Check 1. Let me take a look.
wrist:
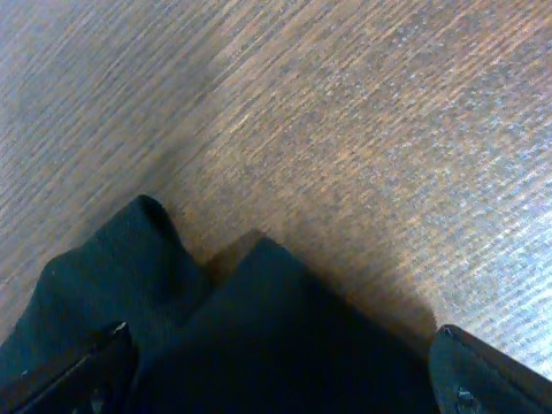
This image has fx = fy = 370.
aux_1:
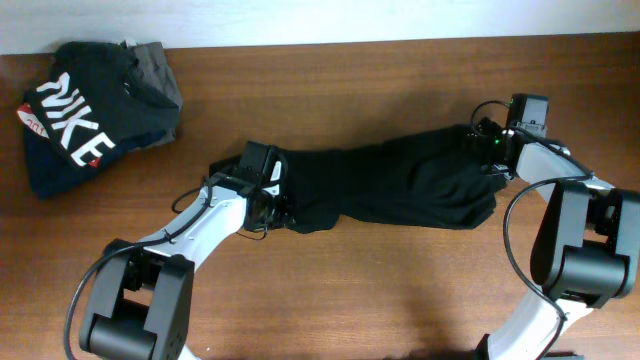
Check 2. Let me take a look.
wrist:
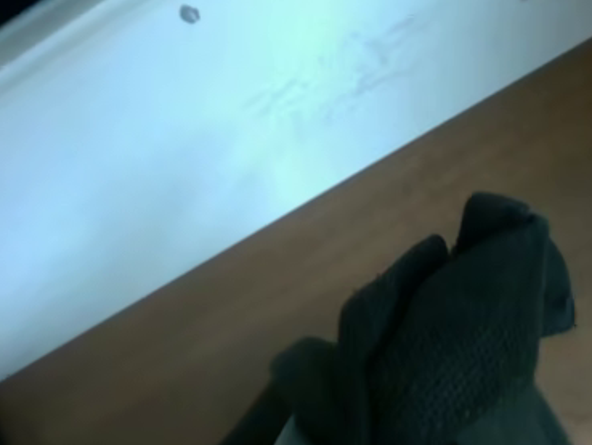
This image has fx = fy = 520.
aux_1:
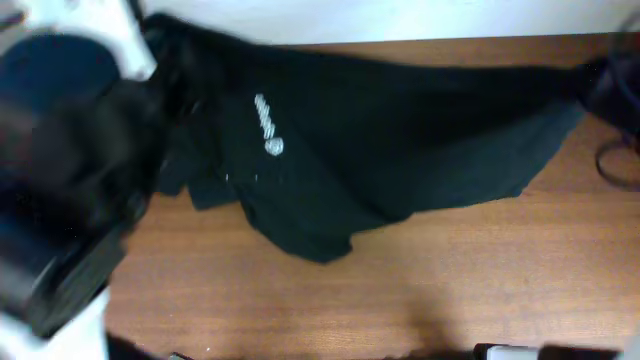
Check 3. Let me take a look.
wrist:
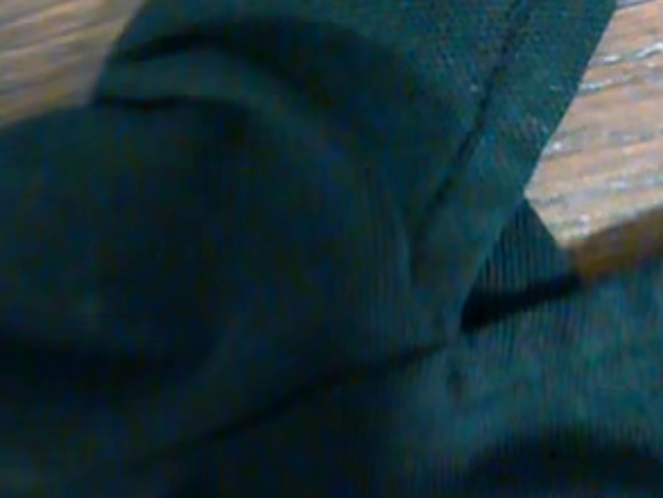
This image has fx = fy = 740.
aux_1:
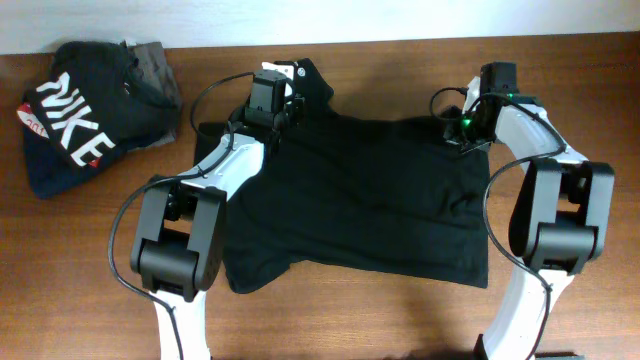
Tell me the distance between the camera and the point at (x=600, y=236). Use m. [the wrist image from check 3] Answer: 0.100
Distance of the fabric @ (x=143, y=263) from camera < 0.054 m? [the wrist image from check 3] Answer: Nope
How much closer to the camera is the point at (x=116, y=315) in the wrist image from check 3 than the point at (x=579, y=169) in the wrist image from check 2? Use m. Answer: 0.488
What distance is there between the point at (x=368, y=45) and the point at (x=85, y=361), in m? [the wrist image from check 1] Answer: 0.105
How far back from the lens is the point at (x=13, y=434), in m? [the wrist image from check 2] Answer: 0.817
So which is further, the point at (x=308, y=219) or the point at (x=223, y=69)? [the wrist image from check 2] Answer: point at (x=308, y=219)
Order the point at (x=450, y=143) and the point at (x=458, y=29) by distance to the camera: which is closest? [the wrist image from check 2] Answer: point at (x=458, y=29)
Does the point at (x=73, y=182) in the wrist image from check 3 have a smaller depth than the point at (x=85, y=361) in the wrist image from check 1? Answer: Nope
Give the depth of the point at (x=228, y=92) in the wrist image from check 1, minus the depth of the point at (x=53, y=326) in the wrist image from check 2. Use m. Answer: -0.699
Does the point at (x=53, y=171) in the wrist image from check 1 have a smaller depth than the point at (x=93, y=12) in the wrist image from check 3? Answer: Nope
